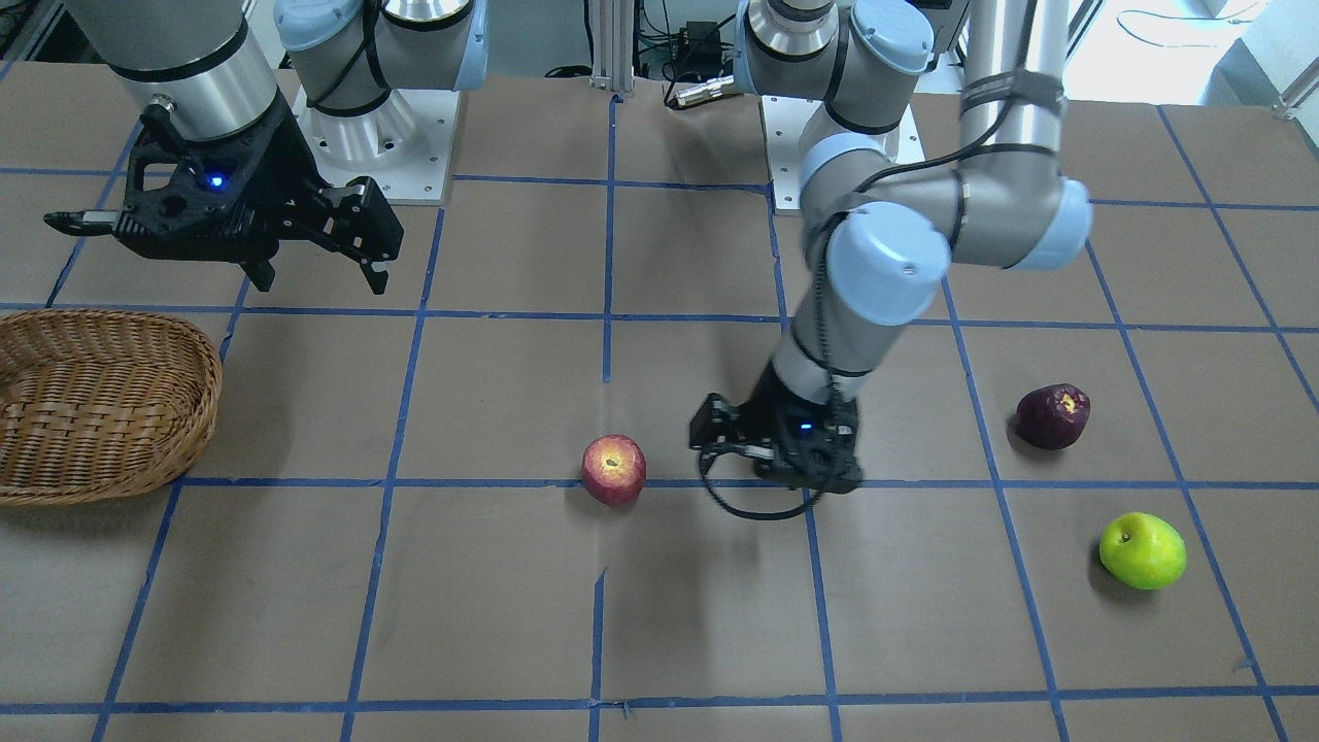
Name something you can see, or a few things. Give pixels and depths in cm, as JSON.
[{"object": "dark red apple", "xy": [1048, 417], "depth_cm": 85.0}, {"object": "green apple", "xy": [1143, 550], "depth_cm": 76.8}, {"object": "aluminium frame post", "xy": [610, 22], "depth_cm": 109.0}, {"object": "woven wicker basket", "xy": [95, 405], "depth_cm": 85.4}]
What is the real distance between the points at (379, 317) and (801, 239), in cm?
59.7
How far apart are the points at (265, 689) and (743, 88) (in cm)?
91.2
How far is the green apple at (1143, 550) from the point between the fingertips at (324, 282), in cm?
85.1
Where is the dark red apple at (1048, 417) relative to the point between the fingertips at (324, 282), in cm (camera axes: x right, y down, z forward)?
72.9, 12.4, 27.3
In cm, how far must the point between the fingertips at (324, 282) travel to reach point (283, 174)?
13.9
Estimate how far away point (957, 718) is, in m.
0.741
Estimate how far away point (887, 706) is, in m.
0.745
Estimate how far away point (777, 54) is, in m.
0.923
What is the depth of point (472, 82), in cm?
95.6
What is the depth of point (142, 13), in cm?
35.1
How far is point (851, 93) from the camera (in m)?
0.971
